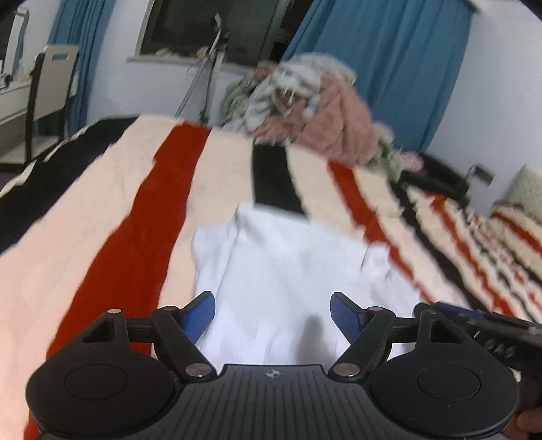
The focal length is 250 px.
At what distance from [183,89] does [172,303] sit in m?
1.64

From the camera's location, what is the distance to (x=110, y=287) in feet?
0.65

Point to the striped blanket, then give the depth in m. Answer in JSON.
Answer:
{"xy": [142, 216], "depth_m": 0.289}

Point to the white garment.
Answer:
(288, 270)

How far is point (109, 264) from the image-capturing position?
21.8 centimetres

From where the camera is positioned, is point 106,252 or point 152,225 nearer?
point 106,252

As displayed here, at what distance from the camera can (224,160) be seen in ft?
1.63

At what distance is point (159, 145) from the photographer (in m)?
0.45

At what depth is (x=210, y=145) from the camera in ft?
1.73

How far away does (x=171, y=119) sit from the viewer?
569mm

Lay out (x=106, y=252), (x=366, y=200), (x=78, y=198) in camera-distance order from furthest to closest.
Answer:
(x=366, y=200) → (x=78, y=198) → (x=106, y=252)

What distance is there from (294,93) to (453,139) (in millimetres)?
1426

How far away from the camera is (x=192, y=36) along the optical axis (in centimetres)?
124.8

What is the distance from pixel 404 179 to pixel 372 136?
29.3 cm

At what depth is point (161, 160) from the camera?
408 mm

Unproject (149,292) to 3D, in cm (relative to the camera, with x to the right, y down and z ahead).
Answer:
(-11.8, 5.3, 21.4)

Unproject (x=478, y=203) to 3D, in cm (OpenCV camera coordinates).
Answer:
(142.6, -22.6, 133.1)

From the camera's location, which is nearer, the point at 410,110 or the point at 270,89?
the point at 270,89

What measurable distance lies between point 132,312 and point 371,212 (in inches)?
19.80

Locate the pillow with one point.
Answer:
(524, 186)
